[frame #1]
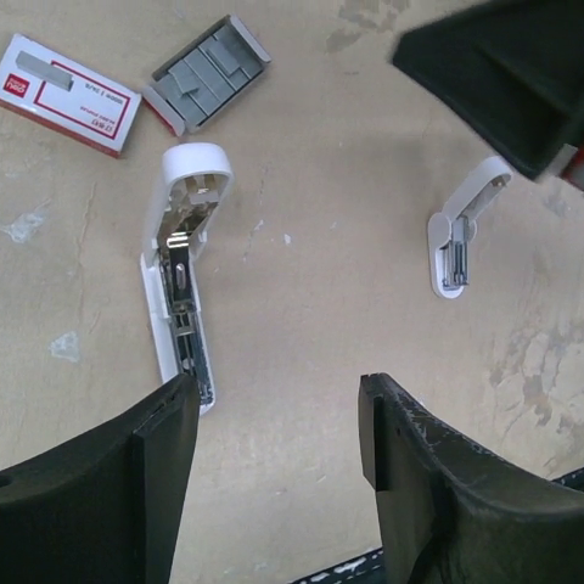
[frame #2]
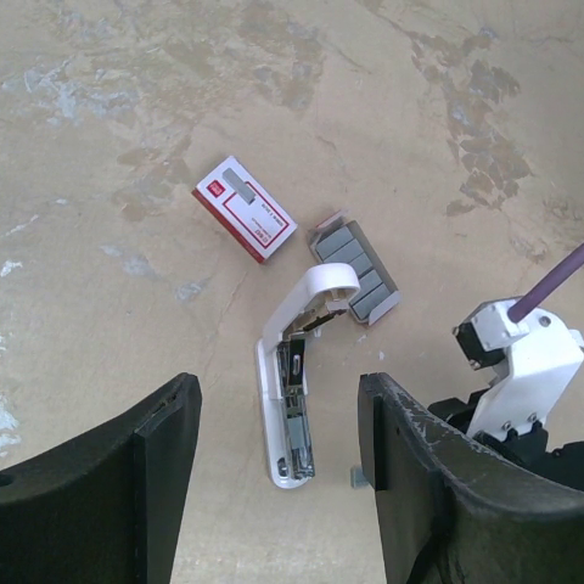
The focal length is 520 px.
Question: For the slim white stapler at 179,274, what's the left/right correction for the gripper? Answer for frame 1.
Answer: For the slim white stapler at 179,274: 64 mm left.

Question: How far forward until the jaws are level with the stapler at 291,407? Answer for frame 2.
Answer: The stapler at 291,407: 96 mm.

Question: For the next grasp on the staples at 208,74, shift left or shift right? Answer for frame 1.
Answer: It's left for the staples at 208,74.

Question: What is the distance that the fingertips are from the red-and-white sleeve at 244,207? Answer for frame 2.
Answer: 233 mm in a straight line.

